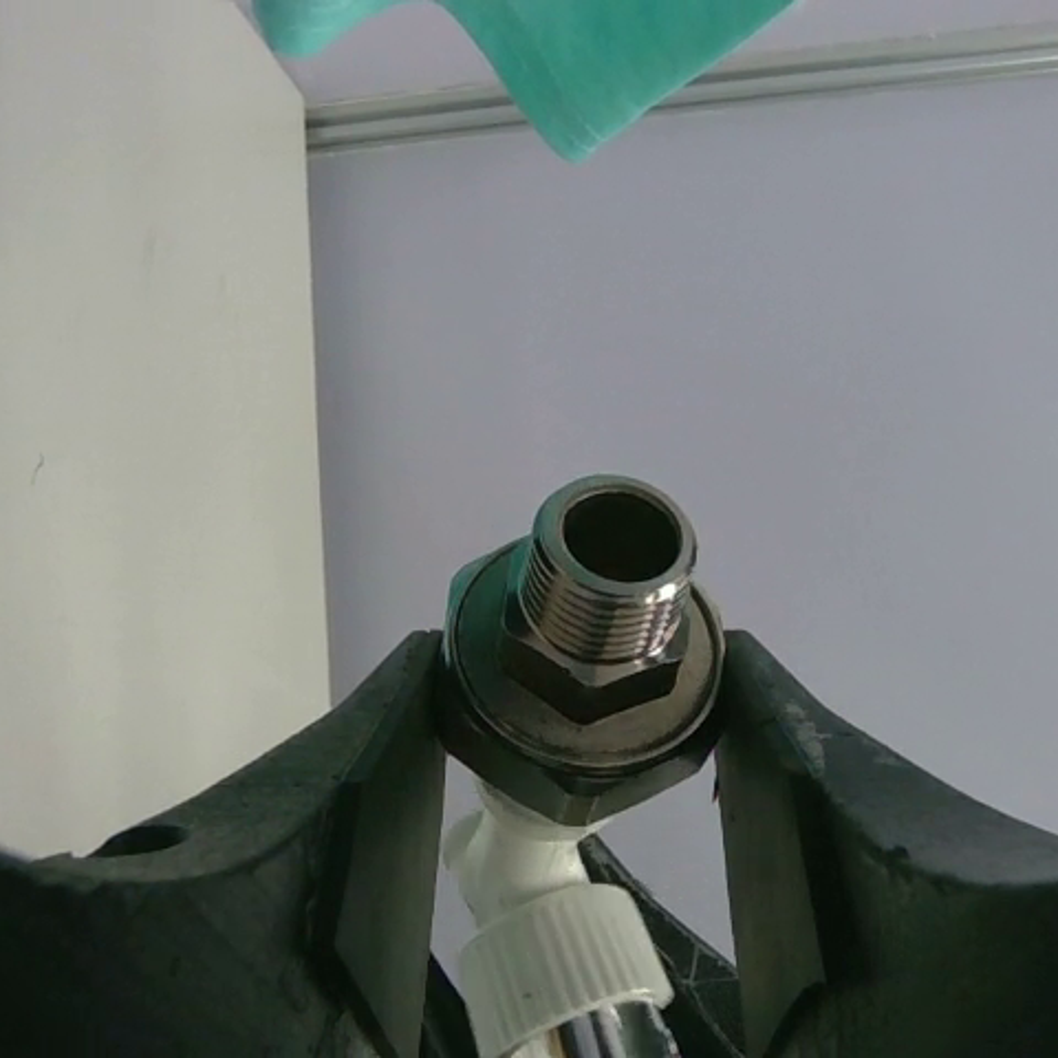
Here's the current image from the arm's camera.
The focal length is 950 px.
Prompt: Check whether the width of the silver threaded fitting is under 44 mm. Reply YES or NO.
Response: YES

